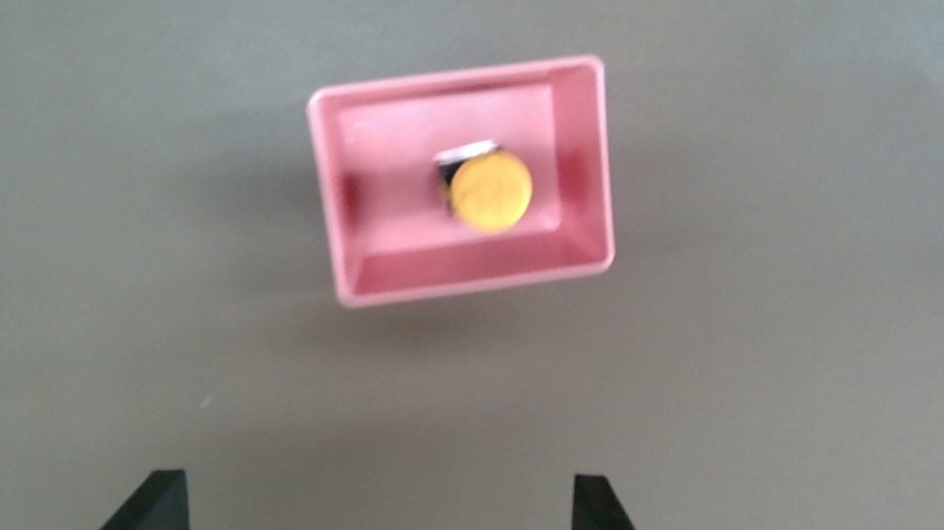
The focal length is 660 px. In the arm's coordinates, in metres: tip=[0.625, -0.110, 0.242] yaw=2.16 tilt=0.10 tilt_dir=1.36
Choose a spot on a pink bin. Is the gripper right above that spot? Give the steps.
Pink bin: pixel (400, 249)
Going straight down, the gripper lands at: (380, 301)
Offset right in the picture ≈ 0.013 m
Offset up in the picture ≈ 0.016 m
Picture right, in the arm's axes = (cos(yaw), sin(yaw)) = (cos(2.16), sin(2.16)) = (-0.556, 0.831)
Picture up, in the arm's axes = (-sin(yaw), cos(yaw)) = (-0.831, -0.556)
Move = offset right * picture right + offset up * picture up = 0.013 * (-0.556, 0.831) + 0.016 * (-0.831, -0.556) = (-0.021, 0.002) m
New position = tip + move = (0.625, -0.110) + (-0.021, 0.002) = (0.604, -0.108) m
Distance to move = sqrt((-0.021)^2 + 0.002^2) = 0.021 m
Lined up (within 0.02 m)? 0.021 >= 0.02, so no
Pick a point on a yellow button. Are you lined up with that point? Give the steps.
Yellow button: pixel (490, 183)
Going straight down, the gripper lands at: (380, 301)
Offset right in the picture ≈ 0.054 m
Offset up in the picture ≈ 0.063 m
Picture right, in the arm's axes = (cos(yaw), sin(yaw)) = (cos(2.16), sin(2.16)) = (-0.556, 0.831)
Picture up, in the arm's axes = (-sin(yaw), cos(yaw)) = (-0.831, -0.556)
Move = offset right * picture right + offset up * picture up = 0.054 * (-0.556, 0.831) + 0.063 * (-0.831, -0.556) = (-0.082, 0.010) m
New position = tip + move = (0.625, -0.110) + (-0.082, 0.010) = (0.543, -0.100) m
Distance to move = sqrt((-0.082)^2 + 0.010^2) = 0.083 m
Lined up (within 0.02 m)? 0.083 >= 0.02, so no
